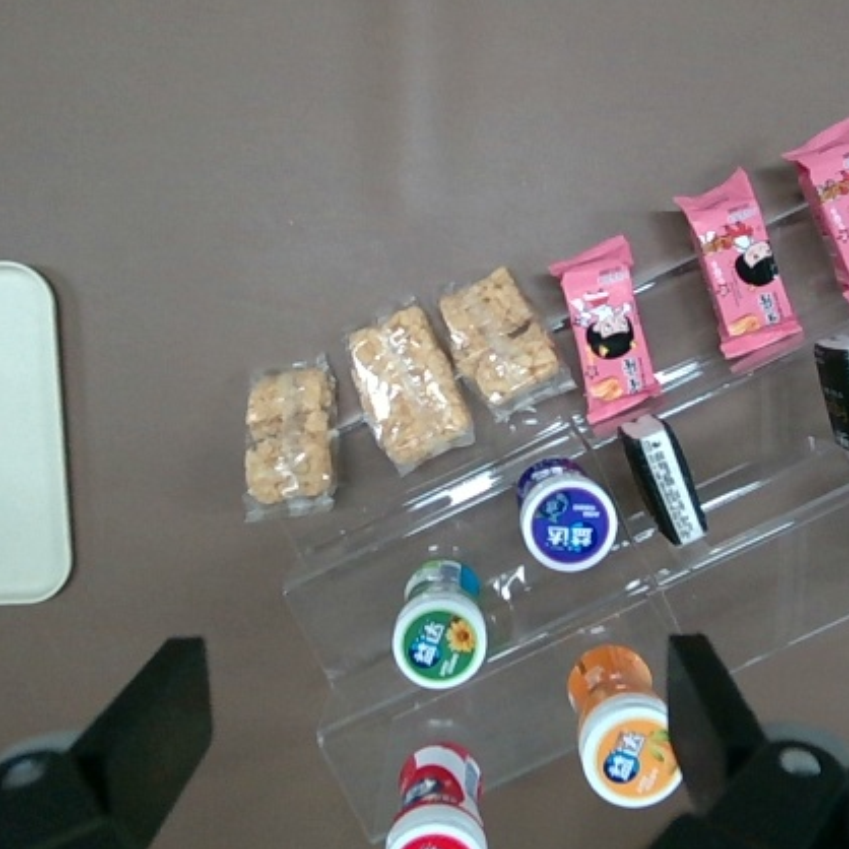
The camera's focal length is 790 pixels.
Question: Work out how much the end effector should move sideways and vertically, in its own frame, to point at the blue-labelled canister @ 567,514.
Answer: Right 0.05 m and down 0.07 m

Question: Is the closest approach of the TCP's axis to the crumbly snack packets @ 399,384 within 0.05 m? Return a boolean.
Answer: False

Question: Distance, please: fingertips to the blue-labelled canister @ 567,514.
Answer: 0.30 m

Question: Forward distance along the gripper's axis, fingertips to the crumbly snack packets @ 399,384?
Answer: 0.43 m

